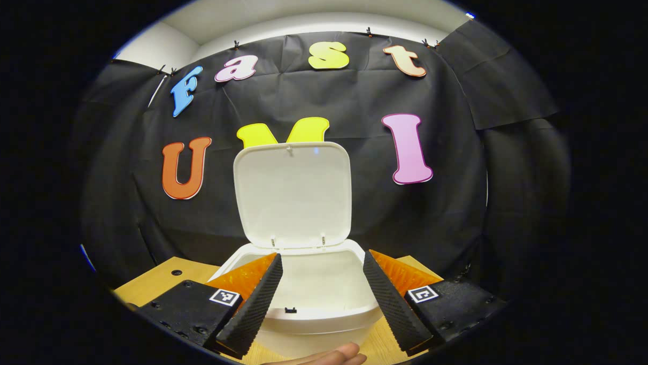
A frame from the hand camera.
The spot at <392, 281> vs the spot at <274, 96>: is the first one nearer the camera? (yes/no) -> yes
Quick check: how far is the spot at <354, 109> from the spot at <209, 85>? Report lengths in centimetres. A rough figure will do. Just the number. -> 67
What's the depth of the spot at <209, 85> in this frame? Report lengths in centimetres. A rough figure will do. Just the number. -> 53
